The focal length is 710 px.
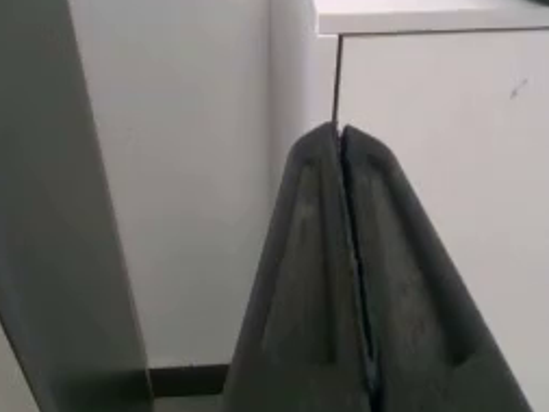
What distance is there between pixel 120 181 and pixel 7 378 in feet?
0.96

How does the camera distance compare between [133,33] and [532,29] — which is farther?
[133,33]

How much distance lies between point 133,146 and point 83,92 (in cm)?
8.2

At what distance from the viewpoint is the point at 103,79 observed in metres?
0.68

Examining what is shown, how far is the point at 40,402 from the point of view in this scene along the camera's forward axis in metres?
0.52

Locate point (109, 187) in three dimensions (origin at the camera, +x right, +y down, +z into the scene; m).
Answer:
(-0.177, -0.020, 0.760)

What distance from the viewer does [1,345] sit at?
1.600 ft

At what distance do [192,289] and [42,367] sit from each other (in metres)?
0.36

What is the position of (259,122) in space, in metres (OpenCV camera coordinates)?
(-0.016, -0.085, 0.714)

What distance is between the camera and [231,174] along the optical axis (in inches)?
29.82

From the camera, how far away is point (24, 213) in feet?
1.58

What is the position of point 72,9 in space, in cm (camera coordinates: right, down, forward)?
(-18.0, -17.6, 62.7)

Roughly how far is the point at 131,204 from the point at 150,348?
0.775 feet

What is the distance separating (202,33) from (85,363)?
31.0cm

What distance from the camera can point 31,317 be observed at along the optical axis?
0.49m

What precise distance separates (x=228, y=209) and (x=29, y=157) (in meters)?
0.31

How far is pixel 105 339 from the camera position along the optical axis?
0.68 metres

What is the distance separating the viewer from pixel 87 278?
634mm

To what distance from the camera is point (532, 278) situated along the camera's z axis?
46.7 cm
